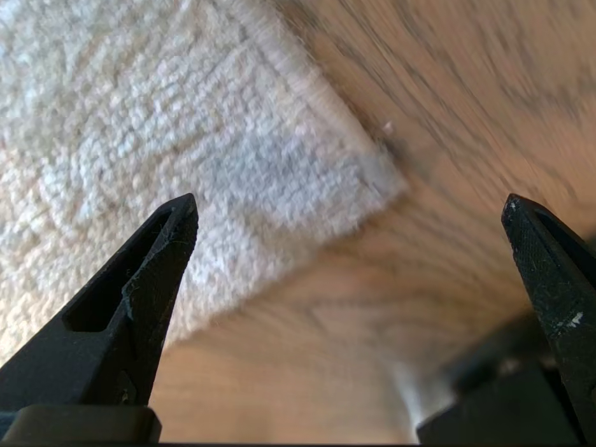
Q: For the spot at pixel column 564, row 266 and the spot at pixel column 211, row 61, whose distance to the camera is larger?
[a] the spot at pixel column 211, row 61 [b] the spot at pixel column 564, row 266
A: [a] the spot at pixel column 211, row 61
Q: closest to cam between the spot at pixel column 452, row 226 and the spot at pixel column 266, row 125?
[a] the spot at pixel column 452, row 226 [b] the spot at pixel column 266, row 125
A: [b] the spot at pixel column 266, row 125
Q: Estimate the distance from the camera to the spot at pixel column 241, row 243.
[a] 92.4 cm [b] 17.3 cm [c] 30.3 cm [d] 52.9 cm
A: [b] 17.3 cm
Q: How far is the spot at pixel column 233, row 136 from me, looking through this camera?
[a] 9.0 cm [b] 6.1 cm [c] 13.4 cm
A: [c] 13.4 cm
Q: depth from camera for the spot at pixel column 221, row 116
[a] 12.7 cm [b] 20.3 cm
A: [a] 12.7 cm
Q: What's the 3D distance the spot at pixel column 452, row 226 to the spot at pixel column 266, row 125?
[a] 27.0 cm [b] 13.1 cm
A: [b] 13.1 cm
